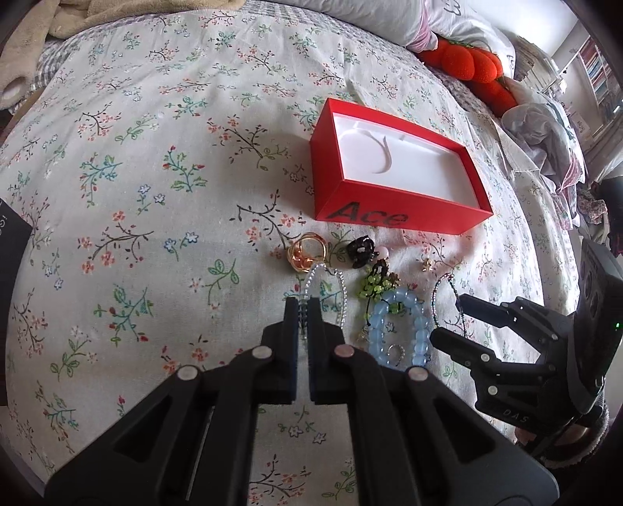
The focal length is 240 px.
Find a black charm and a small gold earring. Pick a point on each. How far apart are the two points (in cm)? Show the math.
Black charm: pixel (361, 251), depth ≈ 17.7 cm
Small gold earring: pixel (427, 266), depth ≈ 19.9 cm
Gap in the image plane ≈ 7.3 cm
Depth gap = 19.9 - 17.7 = 2.2 cm
Total distance = √(gap in the image plane² + depth gap²) = √(7.3² + 2.2²) = 7.6 cm
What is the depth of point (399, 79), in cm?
33.6
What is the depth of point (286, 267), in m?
0.166
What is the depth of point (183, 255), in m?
0.144
